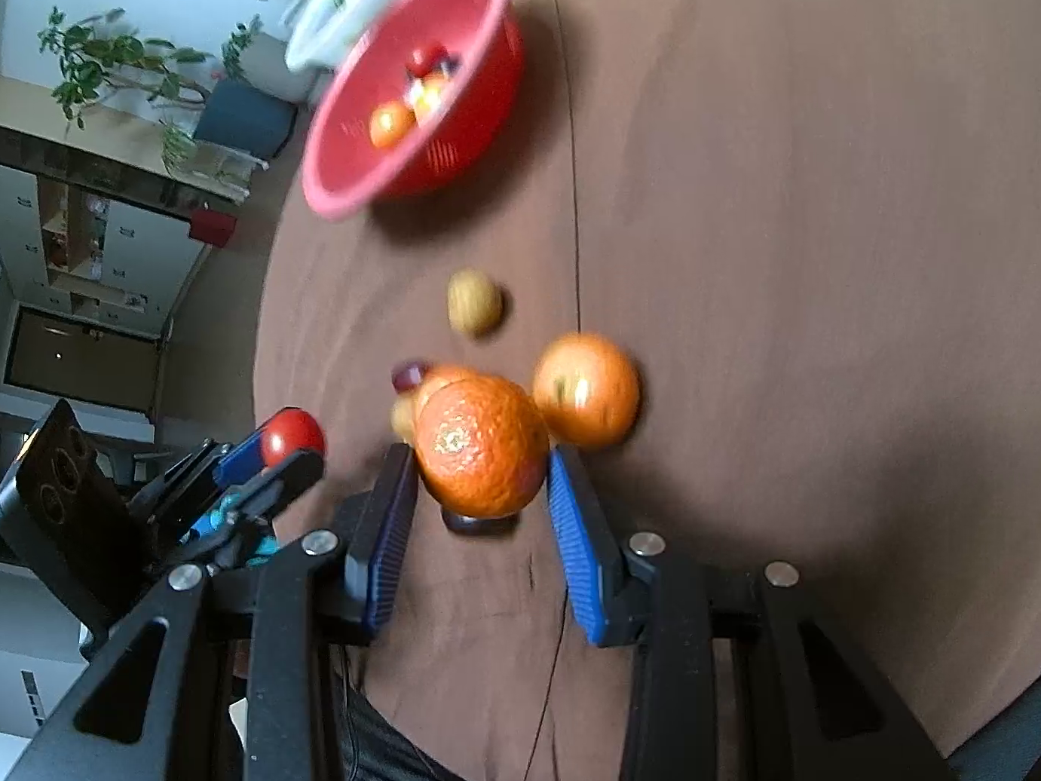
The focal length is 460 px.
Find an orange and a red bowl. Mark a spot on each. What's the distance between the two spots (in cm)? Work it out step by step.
Orange: pixel (480, 434), depth ≈ 11.1 cm
Red bowl: pixel (460, 2), depth ≈ 25.3 cm
Difference in the image plane ≈ 25.2 cm
Depth difference = 25.3 - 11.1 = 14.2 cm
Straight-line distance = sqrt(difference in the image plane^2 + depth difference^2) = sqrt(25.2^2 + 14.2^2) = 28.9 cm
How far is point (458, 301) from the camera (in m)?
0.203
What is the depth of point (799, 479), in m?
0.108
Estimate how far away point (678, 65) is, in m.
0.164
